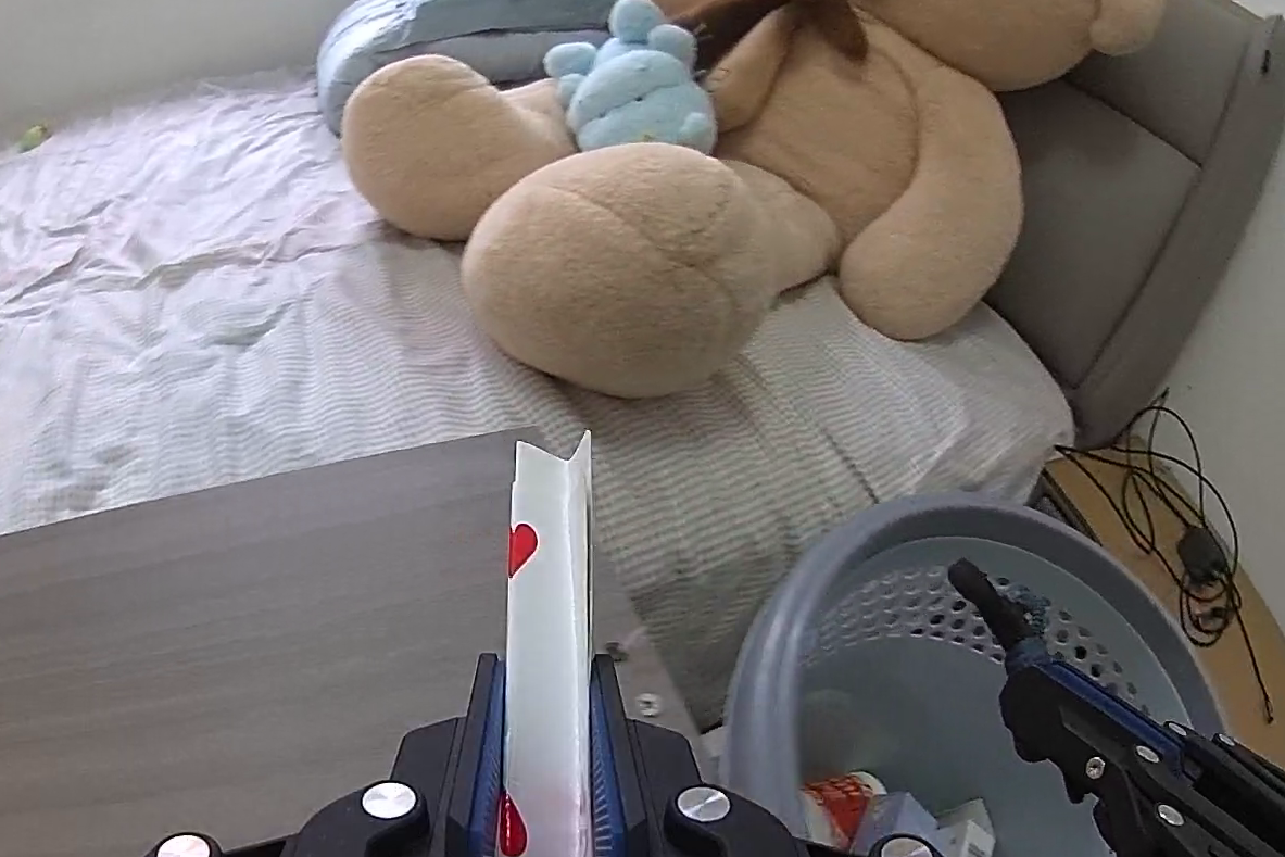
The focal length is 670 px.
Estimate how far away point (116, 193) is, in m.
0.678
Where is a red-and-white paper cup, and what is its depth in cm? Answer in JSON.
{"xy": [546, 793], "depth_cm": 10.6}
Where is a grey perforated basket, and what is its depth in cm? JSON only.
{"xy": [867, 665], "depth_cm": 30.1}
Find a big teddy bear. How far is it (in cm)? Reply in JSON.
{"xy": [818, 87], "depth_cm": 60.2}
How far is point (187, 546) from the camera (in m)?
0.227
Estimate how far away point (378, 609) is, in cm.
22.2
